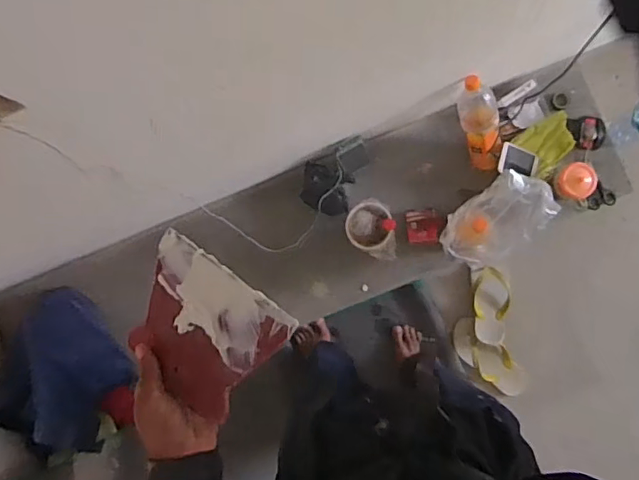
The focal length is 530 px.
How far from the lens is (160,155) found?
3.739 feet

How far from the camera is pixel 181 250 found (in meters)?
0.523

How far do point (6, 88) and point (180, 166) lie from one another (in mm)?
350

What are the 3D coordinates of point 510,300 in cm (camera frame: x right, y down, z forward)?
(49.3, 15.5, 133.3)

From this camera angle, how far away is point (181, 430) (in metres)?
0.483

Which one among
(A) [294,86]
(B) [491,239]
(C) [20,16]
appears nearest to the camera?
(C) [20,16]

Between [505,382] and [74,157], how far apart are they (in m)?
1.093

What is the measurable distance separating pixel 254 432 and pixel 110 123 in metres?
0.774

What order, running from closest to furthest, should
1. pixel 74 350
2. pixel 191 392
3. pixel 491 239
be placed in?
1. pixel 191 392
2. pixel 491 239
3. pixel 74 350

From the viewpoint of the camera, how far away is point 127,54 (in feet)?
3.339

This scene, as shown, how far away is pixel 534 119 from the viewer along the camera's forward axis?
1.238 m

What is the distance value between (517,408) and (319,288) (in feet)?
1.903

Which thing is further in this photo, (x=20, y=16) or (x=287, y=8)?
(x=287, y=8)

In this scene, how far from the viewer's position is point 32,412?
3.903ft

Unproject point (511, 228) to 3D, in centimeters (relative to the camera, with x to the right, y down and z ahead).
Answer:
(38.8, -2.2, 104.5)

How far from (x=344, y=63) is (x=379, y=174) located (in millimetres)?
272

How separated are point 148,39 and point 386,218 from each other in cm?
58.9

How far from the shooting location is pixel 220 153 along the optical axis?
1.213 metres

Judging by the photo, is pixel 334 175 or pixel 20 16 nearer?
pixel 20 16

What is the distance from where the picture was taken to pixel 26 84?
3.058 ft

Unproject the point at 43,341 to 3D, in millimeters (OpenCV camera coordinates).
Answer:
(-665, 245, 1343)

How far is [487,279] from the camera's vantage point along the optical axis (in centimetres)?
130.4
